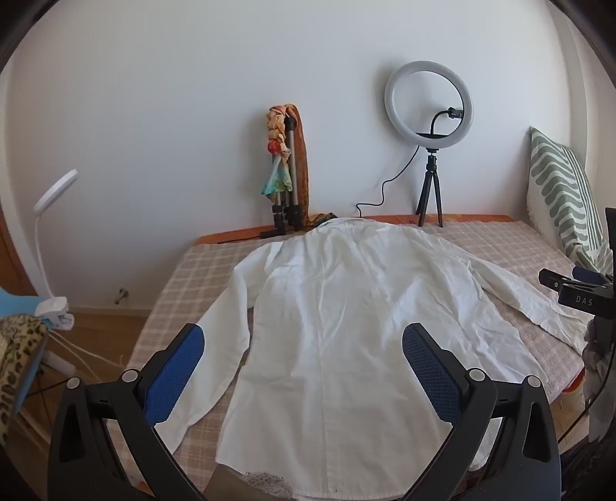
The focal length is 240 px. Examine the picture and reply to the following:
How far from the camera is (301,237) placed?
0.573 m

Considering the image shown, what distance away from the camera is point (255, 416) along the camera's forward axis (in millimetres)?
225

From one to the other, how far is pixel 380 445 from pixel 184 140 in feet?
2.461

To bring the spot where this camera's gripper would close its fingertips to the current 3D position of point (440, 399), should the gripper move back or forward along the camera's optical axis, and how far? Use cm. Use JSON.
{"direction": "back", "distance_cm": 6.7}

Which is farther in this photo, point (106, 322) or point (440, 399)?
point (106, 322)

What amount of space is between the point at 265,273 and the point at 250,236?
0.236m

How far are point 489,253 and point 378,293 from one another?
1.214ft

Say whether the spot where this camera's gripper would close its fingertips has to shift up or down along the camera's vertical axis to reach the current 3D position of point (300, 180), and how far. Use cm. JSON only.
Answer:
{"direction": "up", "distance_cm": 22.3}

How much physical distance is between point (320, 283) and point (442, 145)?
0.495 m

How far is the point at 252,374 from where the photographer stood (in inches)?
10.83

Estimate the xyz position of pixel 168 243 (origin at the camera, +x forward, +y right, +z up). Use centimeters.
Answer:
(69.7, -45.0, 3.7)

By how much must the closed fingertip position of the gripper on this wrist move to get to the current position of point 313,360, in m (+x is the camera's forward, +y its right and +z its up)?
(0.157, 0.013, -0.103)

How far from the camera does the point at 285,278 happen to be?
393 millimetres

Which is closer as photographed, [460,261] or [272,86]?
[460,261]

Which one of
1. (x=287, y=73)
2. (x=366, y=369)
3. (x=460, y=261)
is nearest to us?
(x=366, y=369)

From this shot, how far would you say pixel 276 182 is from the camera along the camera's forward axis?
560 millimetres

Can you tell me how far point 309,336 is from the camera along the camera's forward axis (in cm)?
31.7

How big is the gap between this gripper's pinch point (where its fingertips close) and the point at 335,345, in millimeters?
203

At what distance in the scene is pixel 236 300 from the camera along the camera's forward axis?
363 mm

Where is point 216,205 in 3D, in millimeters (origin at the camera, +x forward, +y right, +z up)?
(645, -255, 143)

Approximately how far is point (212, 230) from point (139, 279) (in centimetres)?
41.8

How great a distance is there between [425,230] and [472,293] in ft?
0.900

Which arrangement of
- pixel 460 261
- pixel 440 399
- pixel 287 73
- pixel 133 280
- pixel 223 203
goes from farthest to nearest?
pixel 133 280 > pixel 223 203 > pixel 287 73 > pixel 460 261 > pixel 440 399

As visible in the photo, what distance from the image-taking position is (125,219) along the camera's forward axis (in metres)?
0.635

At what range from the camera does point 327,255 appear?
50.0cm

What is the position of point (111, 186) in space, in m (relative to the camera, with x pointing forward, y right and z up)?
(0.569, -0.639, 0.228)

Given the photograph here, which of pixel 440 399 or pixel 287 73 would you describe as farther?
pixel 287 73
